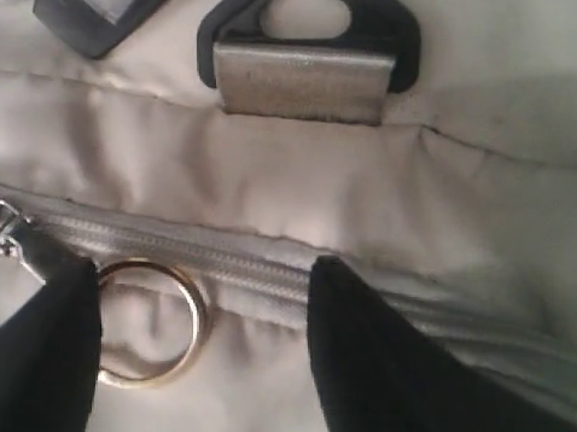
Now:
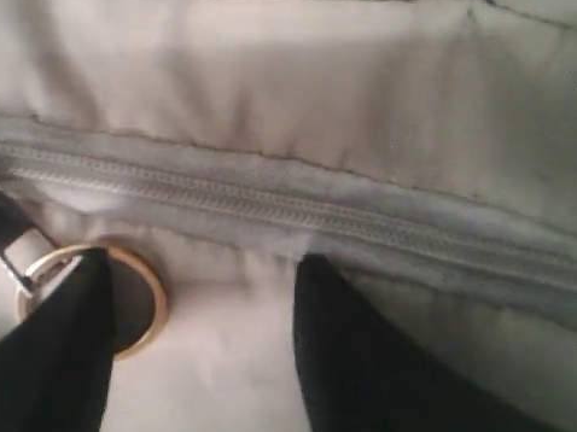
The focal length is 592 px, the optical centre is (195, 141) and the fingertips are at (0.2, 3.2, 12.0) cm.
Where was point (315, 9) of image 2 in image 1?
[303, 127]
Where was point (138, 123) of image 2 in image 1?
[157, 206]
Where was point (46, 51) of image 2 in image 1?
[91, 149]
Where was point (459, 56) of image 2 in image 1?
[412, 166]
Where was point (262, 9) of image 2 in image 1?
[263, 125]
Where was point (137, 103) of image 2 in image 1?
[158, 189]
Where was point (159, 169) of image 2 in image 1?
[171, 239]
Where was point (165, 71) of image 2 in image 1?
[184, 167]
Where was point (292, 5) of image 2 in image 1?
[286, 124]
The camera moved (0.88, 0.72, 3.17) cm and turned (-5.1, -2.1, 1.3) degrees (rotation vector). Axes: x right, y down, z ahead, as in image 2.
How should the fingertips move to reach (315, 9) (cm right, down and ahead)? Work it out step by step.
In image 1: (303, 127)
Lens distortion: small
Corrected for the turn = (303, 127) rotated by (5.1, 2.1, -1.3) degrees = (325, 71)
Parallax in y = 71 − 9 = 62 px
Pixels from centre = 71 − 141 = -70 px
Depth = (focal length × move down − pixels from centre × move ahead) / parallax = (592 × 0.72 − (-70) × 3.17) / 62 = (426.24 − (-221.9)) / 62 = 648.14 / 62 = 10.5 cm
Right of the camera = (x − centre x) × depth / focal length = (315 − 195) × 10.5 / 592 = 2.1 cm
Down from the camera = (y − centre y) × depth / focal length = (9 − 141) × 10.5 / 592 = -2.3 cm
From the fingertips = (right, down, depth) − fingertips = (2.1, -2.3, 10.5) − (0.2, 3.2, 12.0) = (1.9, -5.5, -1.5) cm
Between the fingers? no
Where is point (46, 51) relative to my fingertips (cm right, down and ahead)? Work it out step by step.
In image 1: (91, 149)
Lens distortion: small
Corrected for the turn = (91, 149) rotated by (5.1, 2.1, -1.3) degrees = (113, 98)
Parallax in x = 113 − 46 = 67 px
Pixels from centre = 113 − 195 = -82 px
Depth = (focal length × move right − pixels from centre × move ahead) / parallax = (592 × 0.88 − (-82) × 3.17) / 67 = (520.96 − (-259.94)) / 67 = 780.9 / 67 = 11.7 cm
Right of the camera = (x − centre x) × depth / focal length = (46 − 195) × 11.7 / 592 = -2.9 cm
Down from the camera = (y − centre y) × depth / focal length = (51 − 141) × 11.7 / 592 = -1.8 cm
From the fingertips = (right, down, depth) − fingertips = (-2.9, -1.8, 11.7) − (0.2, 3.2, 12.0) = (-3.1, -5.0, -0.3) cm
Between the fingers? no
